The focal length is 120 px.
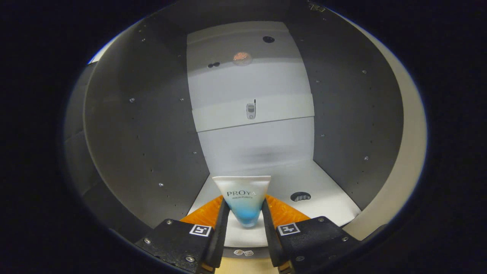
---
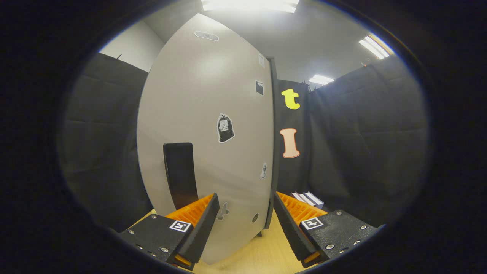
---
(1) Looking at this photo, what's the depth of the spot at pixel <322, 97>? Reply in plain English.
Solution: Estimated at 103.8 centimeters.
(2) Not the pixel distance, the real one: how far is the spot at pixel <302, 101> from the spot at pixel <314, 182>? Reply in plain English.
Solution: It's about 96.6 centimeters.
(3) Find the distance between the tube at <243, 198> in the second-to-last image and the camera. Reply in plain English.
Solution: Approximately 11.3 centimeters.
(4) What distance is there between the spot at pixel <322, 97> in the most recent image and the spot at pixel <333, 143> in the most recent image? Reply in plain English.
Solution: Approximately 55.6 centimeters.
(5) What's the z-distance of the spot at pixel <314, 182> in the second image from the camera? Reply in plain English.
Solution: I'd estimate 102.4 centimeters.
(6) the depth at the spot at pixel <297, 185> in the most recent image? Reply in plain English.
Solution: 109.9 centimeters, roughly.
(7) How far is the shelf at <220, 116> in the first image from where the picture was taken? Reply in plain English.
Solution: Somewhere near 32.7 centimeters.
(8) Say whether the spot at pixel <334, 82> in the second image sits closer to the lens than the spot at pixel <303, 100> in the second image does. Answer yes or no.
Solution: yes
